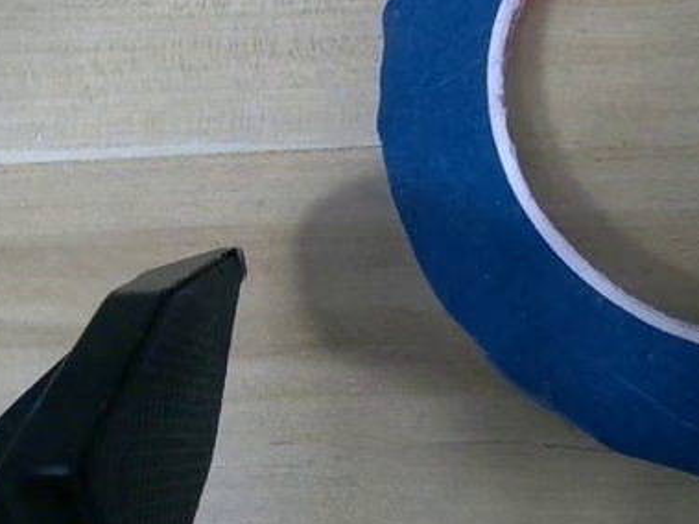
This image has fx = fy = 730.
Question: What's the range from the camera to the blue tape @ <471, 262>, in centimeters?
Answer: Close to 11.1 cm.

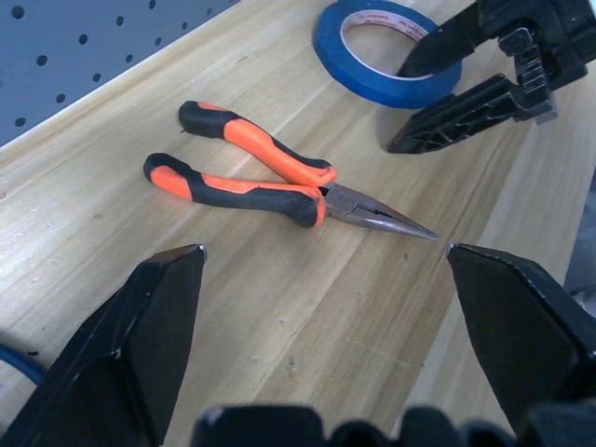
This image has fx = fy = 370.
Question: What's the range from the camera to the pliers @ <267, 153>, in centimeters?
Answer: Close to 20.3 cm.

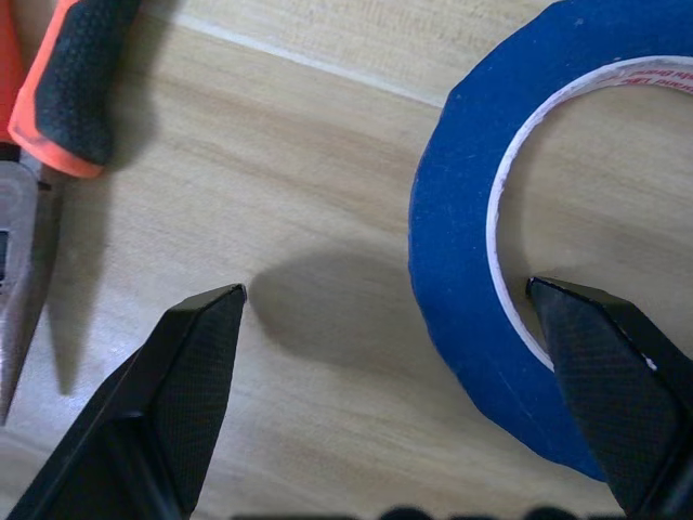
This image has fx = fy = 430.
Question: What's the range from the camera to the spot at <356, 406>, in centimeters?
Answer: Close to 10.6 cm.

